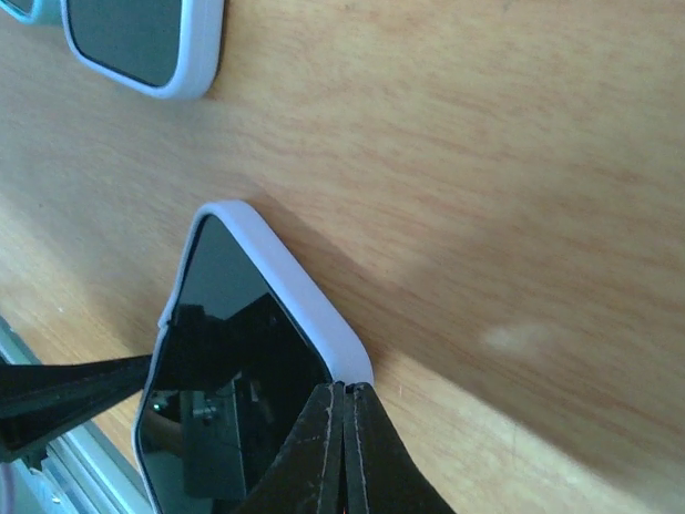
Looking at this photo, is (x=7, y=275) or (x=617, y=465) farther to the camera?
(x=7, y=275)

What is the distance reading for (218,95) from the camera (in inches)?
5.03

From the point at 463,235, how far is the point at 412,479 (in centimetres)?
5.2

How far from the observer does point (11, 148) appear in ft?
0.785

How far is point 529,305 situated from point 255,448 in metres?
0.095

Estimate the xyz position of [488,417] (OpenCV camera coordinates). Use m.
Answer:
(0.033, 0.037, 0.100)

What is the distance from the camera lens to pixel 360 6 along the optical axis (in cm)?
9.4

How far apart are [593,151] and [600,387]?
0.146 ft

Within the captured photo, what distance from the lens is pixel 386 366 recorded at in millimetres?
114

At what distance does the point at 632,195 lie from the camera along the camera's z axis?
0.073 m

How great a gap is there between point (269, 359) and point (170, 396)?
0.070 m

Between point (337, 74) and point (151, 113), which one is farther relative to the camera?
point (151, 113)

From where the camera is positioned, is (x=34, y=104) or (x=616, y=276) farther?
(x=34, y=104)

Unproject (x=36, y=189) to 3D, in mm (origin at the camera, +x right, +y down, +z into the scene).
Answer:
(-166, -36, 232)

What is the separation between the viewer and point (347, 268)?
0.114m

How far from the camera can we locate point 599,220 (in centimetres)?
7.7

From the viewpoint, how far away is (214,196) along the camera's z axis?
0.140m

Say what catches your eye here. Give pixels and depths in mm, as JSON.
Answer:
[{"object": "white phone case", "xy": [289, 281], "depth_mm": 112}]
